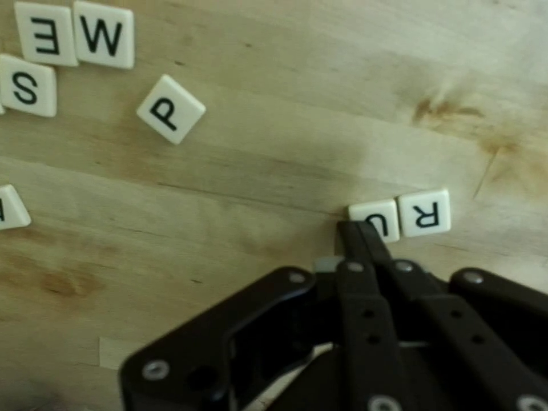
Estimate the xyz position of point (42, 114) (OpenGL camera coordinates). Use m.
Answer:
(-0.086, 0.034, -0.156)

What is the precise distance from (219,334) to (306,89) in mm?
91

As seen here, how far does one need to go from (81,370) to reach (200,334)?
172mm

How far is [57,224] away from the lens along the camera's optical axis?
18.4cm

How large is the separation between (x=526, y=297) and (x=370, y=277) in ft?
0.13

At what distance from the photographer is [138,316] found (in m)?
0.21

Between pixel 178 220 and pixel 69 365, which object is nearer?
pixel 178 220

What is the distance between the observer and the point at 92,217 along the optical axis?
0.18m

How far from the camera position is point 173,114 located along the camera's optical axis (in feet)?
0.50

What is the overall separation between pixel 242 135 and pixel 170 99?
29mm

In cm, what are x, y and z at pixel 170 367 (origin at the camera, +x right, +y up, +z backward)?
(-2.1, -3.3, -8.6)

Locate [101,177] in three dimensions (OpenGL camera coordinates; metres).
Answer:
(-0.070, 0.011, -0.171)

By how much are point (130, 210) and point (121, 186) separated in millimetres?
11

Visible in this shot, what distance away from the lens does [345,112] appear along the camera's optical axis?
0.15 m

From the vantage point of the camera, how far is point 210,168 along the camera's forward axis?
16.6 cm

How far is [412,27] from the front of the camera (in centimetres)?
13.7

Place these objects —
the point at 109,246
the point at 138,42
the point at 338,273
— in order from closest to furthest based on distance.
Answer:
the point at 338,273
the point at 138,42
the point at 109,246

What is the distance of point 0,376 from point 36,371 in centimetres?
2.3

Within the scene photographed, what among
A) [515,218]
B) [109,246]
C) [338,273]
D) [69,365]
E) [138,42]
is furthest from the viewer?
[69,365]

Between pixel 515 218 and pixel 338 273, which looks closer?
pixel 338 273

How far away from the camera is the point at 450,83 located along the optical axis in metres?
0.14

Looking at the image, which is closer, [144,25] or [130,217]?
[144,25]

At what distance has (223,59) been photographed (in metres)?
0.14
